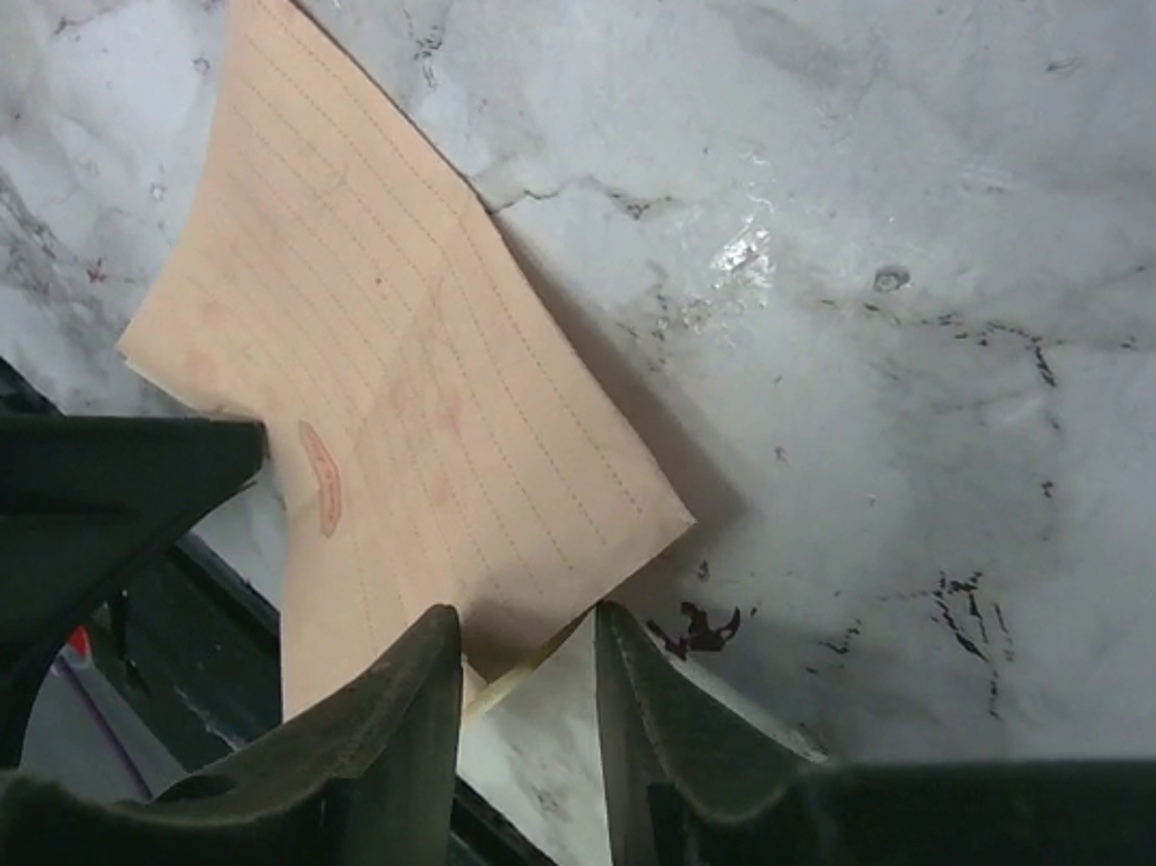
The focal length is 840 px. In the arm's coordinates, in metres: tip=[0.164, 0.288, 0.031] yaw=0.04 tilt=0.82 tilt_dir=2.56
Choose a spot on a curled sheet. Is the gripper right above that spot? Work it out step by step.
Curled sheet: pixel (342, 296)
Where the gripper would land: (535, 617)
Error right in the picture: about -0.061 m
Error up in the picture: about 0.048 m
Picture right, in the arm's axes = (cos(yaw), sin(yaw)) = (cos(0.04), sin(0.04)) = (0.999, 0.040)
Picture up, in the arm's axes = (-sin(yaw), cos(yaw)) = (-0.040, 0.999)
Move = error right * picture right + error up * picture up = -0.061 * (0.999, 0.040) + 0.048 * (-0.040, 0.999) = (-0.063, 0.046) m
Goal = tip + move = (0.164, 0.288) + (-0.063, 0.046) = (0.101, 0.334) m
Distance to move = sqrt((-0.063)^2 + 0.046^2) = 0.078 m
Lined up (within 0.02 m)? 0.078 >= 0.02, so no
